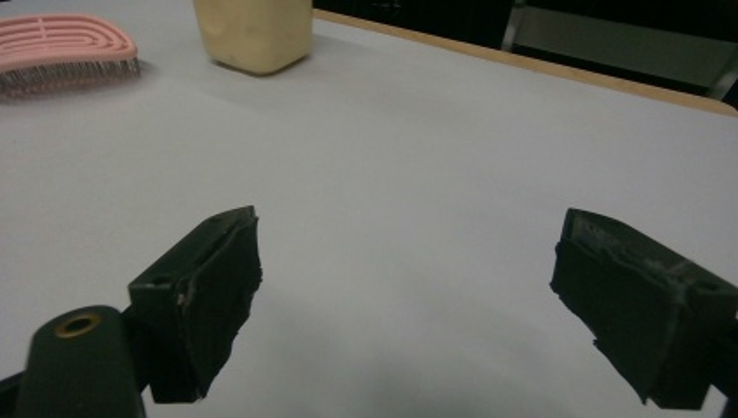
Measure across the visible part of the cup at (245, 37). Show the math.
True size ≈ 9.8 cm
Edges: (202, 37), (312, 37)
Size in the image = 312 - 202 = 110 px
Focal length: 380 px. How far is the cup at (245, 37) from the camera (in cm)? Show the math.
Depth = focal length · true size / size in the image = 380 · 9.8 / 110 = 33.9 cm
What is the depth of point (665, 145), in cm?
28.8
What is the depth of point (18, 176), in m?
0.22
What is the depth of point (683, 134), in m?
0.30
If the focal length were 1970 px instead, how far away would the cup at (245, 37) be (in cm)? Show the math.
Depth = focal length · true size / size in the image = 1970 · 9.8 / 110 = 175.5 cm
